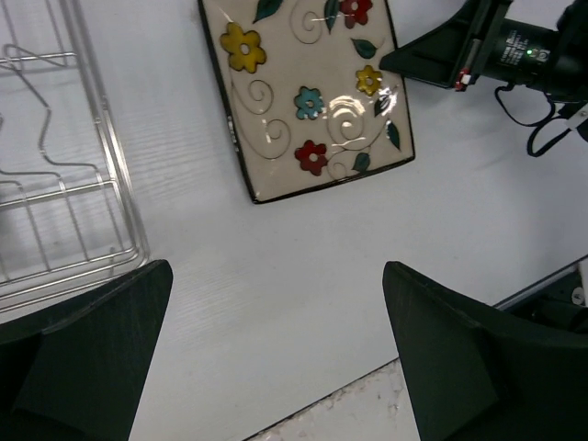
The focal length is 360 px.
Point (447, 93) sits 0.457 meters from the camera.
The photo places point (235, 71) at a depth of 0.347 meters.
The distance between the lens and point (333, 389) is 0.430 meters.
